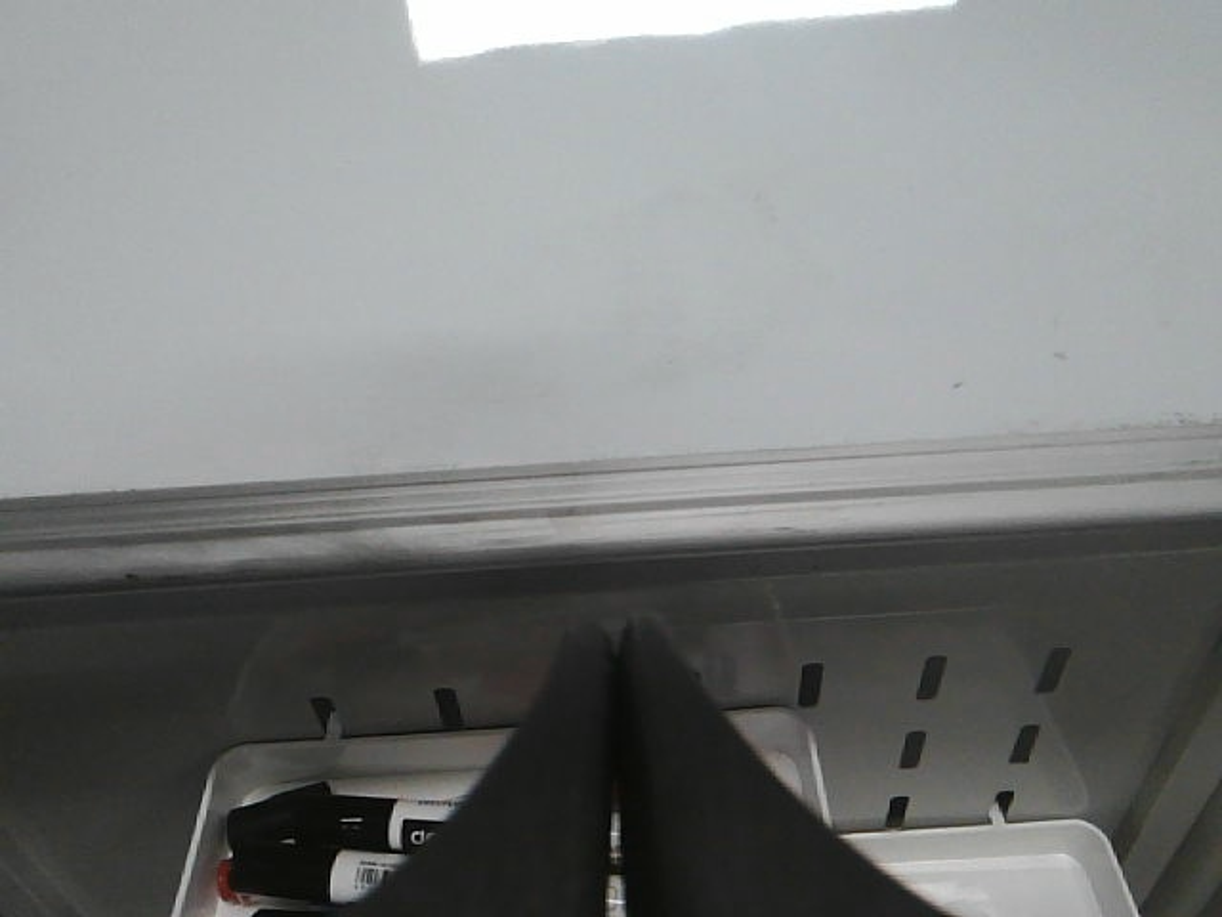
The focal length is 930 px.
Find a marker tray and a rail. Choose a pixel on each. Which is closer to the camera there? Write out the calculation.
Marker tray: pixel (251, 784), depth ≈ 32.5 cm
Rail: pixel (611, 501), depth ≈ 19.5 cm
Comparison: 19.5 < 32.5
Closer: rail
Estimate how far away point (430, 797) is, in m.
0.310
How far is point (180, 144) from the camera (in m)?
0.205
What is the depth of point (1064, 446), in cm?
19.5
